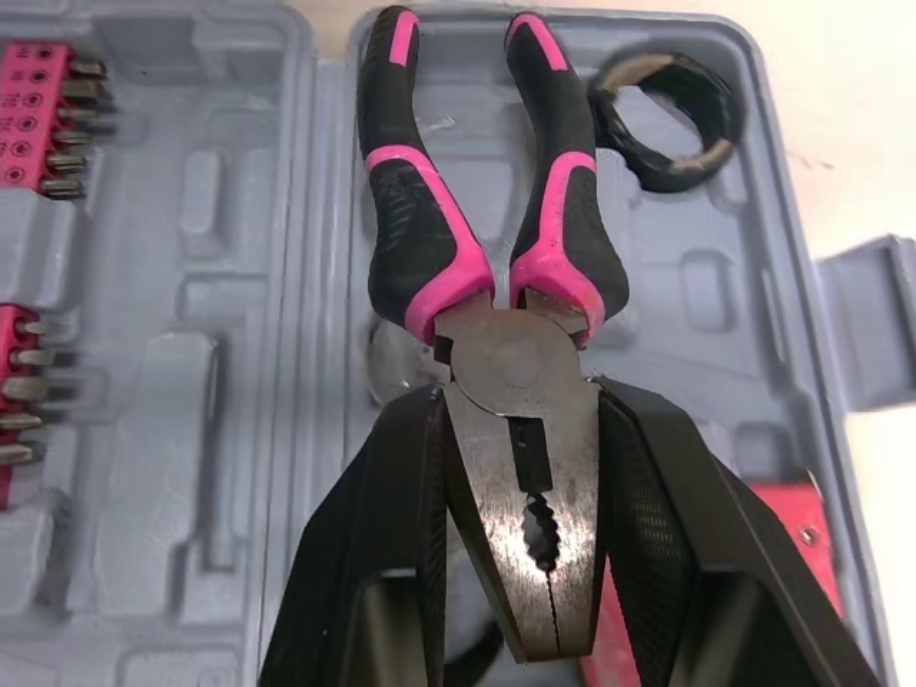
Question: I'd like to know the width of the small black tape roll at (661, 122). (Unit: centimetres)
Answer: I'd estimate 4.5 cm.

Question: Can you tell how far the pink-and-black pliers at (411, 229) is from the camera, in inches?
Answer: 4.1 in from the camera.

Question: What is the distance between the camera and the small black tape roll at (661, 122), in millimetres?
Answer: It's about 168 mm away.

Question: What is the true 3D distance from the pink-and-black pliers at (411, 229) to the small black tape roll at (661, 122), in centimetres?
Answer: Roughly 10.4 cm.

